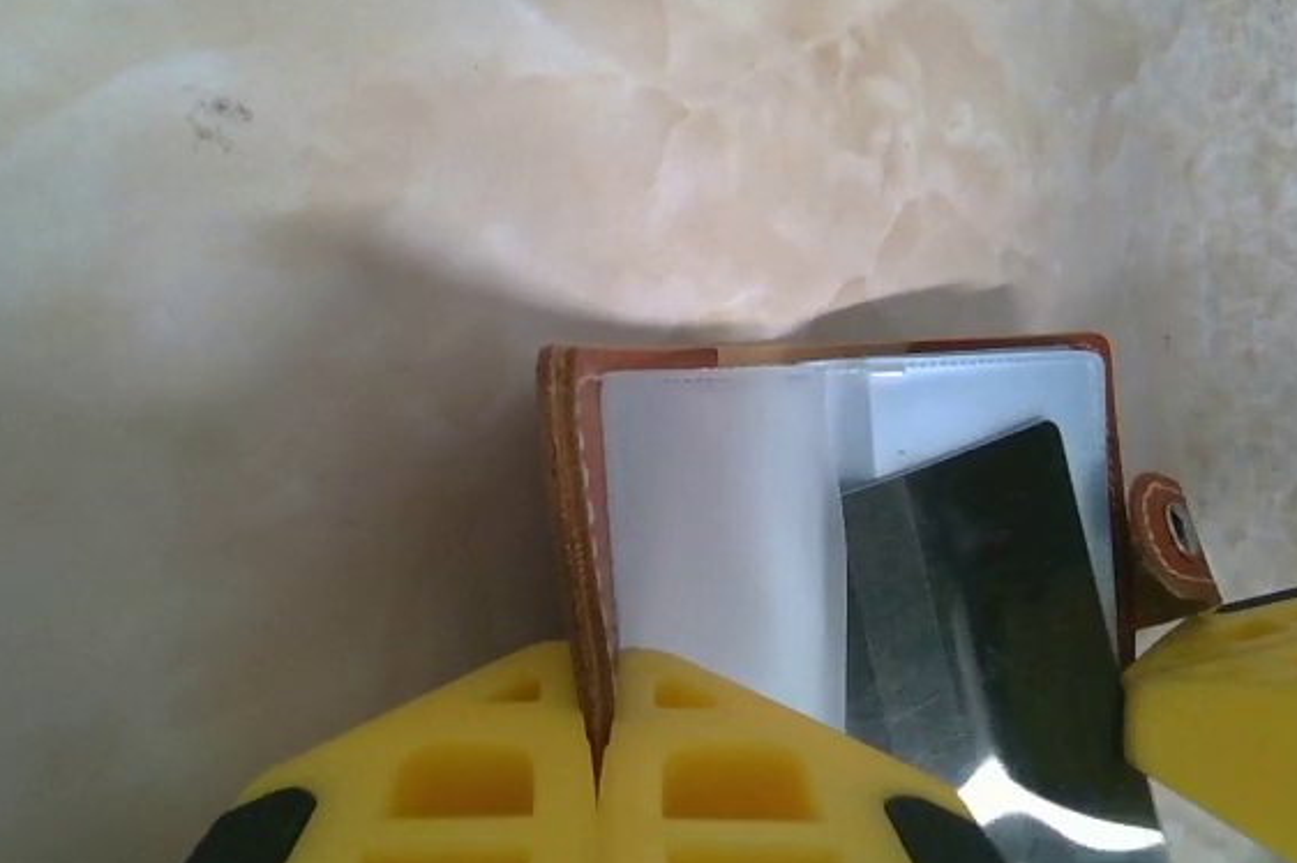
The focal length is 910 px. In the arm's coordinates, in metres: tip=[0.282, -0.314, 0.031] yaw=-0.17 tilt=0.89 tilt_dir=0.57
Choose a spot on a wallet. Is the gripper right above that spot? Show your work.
Wallet: at (681, 451)
Going straight down, the gripper lands at: (500, 666)
Gap right in the image ~ 0.017 m
Gap up in the image ~ 0.025 m
Image right, in the arm's axes = (cos(yaw), sin(yaw)) = (cos(-0.17), sin(-0.17)) = (0.986, -0.169)
Image up, in the arm's axes = (-sin(yaw), cos(yaw)) = (0.169, 0.986)
Move = gap right * image right + gap up * image up = 0.017 * (0.986, -0.169) + 0.025 * (0.169, 0.986) = (0.021, 0.022) m
Goal = tip + move = (0.282, -0.314) + (0.021, 0.022) = (0.303, -0.292) m
Distance to move = sqrt(0.021**2 + 0.022**2) = 0.030 m
Lined up (within 0.02 m)? 0.030 >= 0.02, so no
